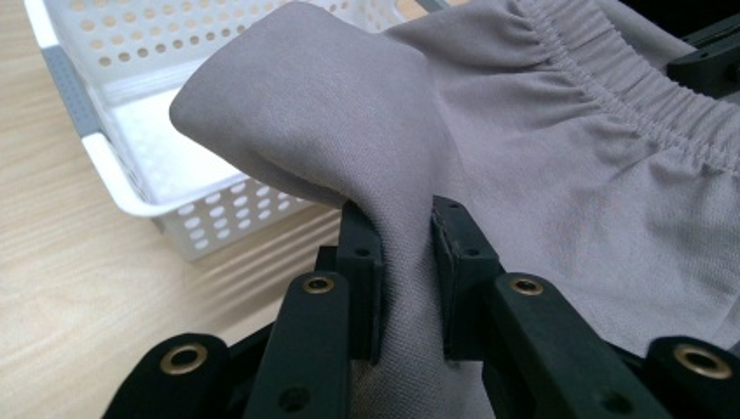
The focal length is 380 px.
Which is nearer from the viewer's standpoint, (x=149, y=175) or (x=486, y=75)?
(x=486, y=75)

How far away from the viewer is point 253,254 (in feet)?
0.891

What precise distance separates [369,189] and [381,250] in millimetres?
16

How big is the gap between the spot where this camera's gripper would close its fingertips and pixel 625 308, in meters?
0.082

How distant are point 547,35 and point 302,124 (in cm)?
13.4

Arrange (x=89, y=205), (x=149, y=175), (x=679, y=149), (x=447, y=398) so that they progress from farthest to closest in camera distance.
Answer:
(x=149, y=175), (x=89, y=205), (x=679, y=149), (x=447, y=398)

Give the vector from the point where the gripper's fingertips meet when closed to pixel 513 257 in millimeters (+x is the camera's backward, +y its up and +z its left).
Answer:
(-22, -11, -41)

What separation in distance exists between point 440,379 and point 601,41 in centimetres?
15.6

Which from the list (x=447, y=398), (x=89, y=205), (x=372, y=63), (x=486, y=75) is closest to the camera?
(x=447, y=398)

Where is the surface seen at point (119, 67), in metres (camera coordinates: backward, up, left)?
(-0.315, 0.119, 0.209)

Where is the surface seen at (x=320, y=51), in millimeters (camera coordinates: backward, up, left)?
(-99, 41, 13)

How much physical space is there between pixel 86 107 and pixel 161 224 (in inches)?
3.16

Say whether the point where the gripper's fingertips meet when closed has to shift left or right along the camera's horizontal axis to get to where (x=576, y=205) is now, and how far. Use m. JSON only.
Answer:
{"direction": "right", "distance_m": 0.072}

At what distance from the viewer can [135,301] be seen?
0.241 metres

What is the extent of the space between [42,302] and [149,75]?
20.2cm

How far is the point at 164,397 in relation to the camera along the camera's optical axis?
0.168 ft

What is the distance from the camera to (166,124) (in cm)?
31.8

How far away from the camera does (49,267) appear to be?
24.2 centimetres

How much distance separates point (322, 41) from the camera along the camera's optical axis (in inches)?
4.05

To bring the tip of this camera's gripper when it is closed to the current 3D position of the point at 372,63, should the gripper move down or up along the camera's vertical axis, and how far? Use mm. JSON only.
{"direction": "up", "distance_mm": 48}

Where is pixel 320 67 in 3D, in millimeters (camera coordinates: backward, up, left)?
(-97, 36, 12)

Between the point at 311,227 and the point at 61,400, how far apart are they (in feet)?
0.580

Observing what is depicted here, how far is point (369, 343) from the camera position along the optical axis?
0.264 feet

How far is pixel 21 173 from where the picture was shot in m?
0.272

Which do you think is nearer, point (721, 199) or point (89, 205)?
point (721, 199)

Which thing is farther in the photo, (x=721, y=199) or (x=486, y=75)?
(x=486, y=75)

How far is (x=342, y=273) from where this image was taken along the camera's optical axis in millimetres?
78
